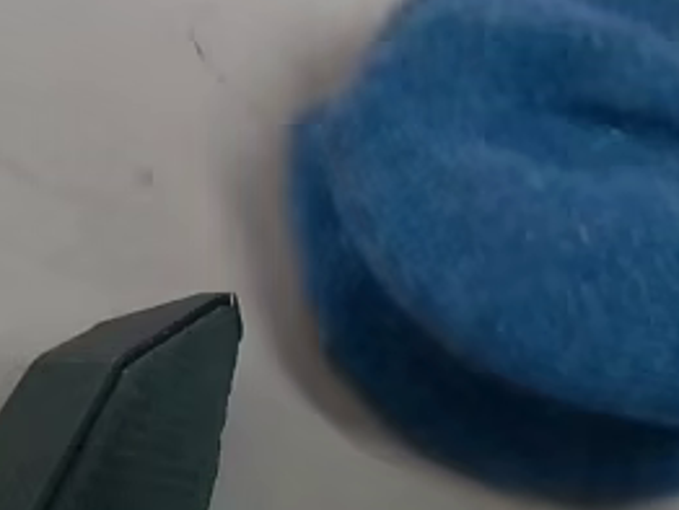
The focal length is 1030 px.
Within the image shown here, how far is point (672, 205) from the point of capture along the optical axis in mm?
119

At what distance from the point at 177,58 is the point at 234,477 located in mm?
58

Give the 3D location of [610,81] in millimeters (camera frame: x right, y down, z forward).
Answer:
(35, -23, 131)

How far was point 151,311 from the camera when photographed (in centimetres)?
10.1

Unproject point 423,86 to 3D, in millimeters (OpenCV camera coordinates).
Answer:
(11, -21, 127)

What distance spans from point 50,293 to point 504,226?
0.155 ft

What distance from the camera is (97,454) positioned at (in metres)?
0.07

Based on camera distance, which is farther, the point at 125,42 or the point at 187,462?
the point at 125,42

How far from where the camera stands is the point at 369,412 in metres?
0.11

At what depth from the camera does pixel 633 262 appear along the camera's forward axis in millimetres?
112

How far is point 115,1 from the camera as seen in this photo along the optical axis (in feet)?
0.44

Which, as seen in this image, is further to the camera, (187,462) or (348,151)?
(348,151)

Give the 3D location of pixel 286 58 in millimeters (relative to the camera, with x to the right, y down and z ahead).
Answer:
(-7, -26, 137)

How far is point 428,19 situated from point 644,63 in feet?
0.10

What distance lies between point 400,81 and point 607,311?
40 millimetres

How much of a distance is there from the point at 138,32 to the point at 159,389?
63mm

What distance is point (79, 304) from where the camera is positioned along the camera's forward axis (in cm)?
10.4

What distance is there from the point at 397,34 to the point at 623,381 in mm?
55

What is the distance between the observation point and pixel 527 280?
108 mm

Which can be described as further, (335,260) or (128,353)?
(335,260)

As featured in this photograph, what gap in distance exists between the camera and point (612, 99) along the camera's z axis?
0.427ft
